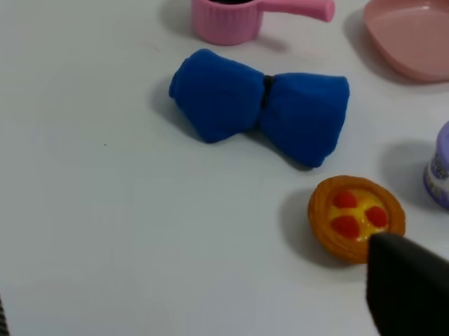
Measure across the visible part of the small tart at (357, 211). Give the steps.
Actual size: about 7.0 cm
Opposite edges: (318, 241), (386, 190)
Apparent size = sqrt((386 - 318)^2 + (241 - 190)^2) = 85 px
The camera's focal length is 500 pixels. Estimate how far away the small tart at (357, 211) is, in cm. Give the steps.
Distance = focal length * actual size / apparent size = 500 * 7.0 / 85 = 41.2 cm
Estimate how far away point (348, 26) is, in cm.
60.1
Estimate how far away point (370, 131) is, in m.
0.493
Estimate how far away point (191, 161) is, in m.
0.474
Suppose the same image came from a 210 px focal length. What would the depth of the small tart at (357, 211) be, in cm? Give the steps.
Distance = focal length * actual size / apparent size = 210 * 7.0 / 85 = 17.3 cm
